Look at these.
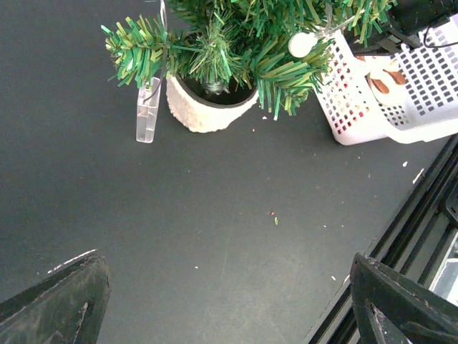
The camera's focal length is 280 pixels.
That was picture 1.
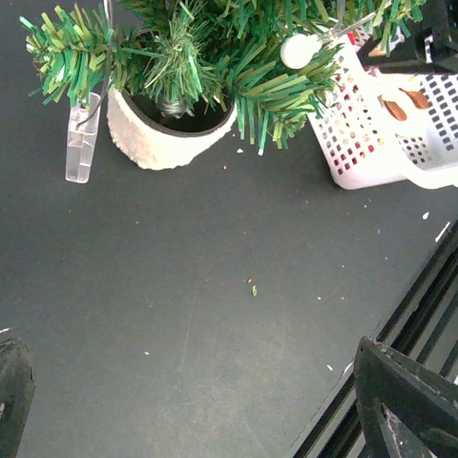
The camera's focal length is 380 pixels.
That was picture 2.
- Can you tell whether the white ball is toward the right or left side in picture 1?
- Right
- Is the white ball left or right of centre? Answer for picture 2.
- Right
